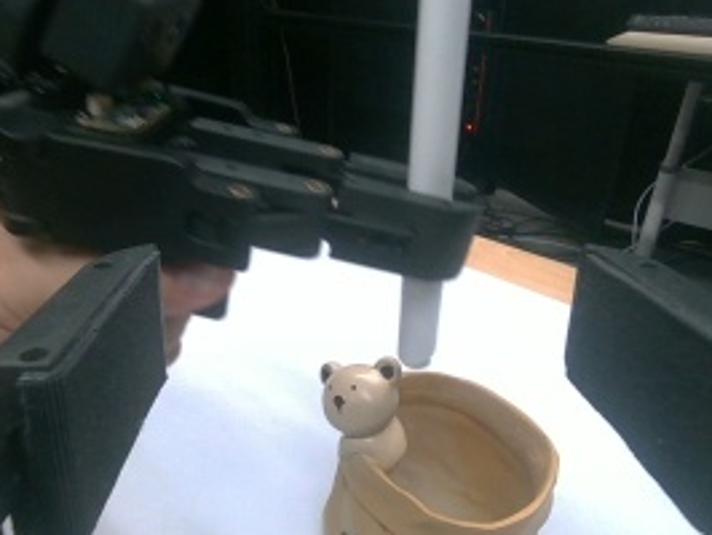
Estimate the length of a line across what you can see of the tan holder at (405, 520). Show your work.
Real size ≈ 7.7 cm
Opposite edges: (338, 468), (558, 468)
Size in pixels = 558 − 338 = 220 px
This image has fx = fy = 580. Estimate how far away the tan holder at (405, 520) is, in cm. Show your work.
Depth = focal length × real size / size in pixels = 580 × 7.7 / 220 = 20.3 cm
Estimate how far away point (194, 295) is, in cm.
15.1
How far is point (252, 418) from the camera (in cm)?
32.9
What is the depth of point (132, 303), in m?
0.084
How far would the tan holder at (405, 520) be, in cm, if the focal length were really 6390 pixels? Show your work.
Depth = focal length × real size / size in pixels = 6390 × 7.7 / 220 = 223.7 cm
